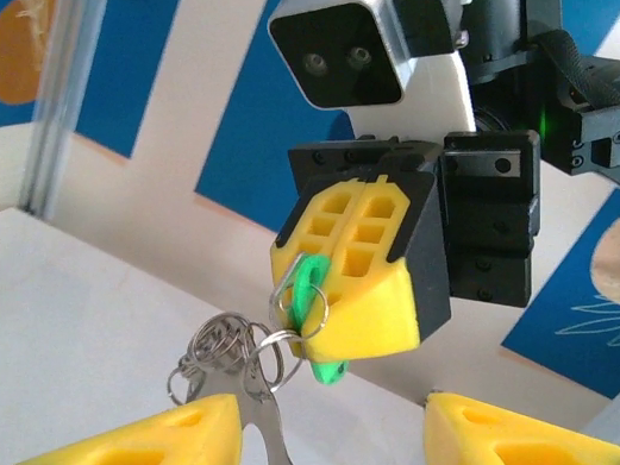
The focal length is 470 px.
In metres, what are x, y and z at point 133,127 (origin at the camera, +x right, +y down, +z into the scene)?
(-0.267, -0.159, 0.720)

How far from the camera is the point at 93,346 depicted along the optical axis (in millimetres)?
551

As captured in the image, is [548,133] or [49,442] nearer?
[548,133]

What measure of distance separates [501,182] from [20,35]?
0.661 m

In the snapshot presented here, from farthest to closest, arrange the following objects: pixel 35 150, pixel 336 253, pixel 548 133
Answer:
pixel 35 150 > pixel 548 133 > pixel 336 253

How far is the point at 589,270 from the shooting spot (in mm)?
665

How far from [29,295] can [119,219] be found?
222 mm

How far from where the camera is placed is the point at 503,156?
16.6cm

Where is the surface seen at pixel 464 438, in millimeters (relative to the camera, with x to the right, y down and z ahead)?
(24, 32, 70)

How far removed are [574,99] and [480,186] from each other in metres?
0.097

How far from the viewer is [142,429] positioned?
0.251ft

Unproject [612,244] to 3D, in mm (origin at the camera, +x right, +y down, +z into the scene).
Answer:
(431, 17, 648)

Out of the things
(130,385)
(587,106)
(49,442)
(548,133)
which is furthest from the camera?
(130,385)

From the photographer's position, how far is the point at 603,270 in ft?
2.170

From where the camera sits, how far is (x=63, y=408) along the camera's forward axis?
46.5cm

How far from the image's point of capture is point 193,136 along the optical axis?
0.708m

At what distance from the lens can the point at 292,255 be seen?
0.158 metres

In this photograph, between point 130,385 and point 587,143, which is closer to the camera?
point 587,143

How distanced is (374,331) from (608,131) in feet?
0.548

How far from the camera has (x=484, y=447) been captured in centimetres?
6.7

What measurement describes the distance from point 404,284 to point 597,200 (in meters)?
0.621

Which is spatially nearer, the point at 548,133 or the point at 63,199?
the point at 548,133

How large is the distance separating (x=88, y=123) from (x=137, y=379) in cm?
41.5
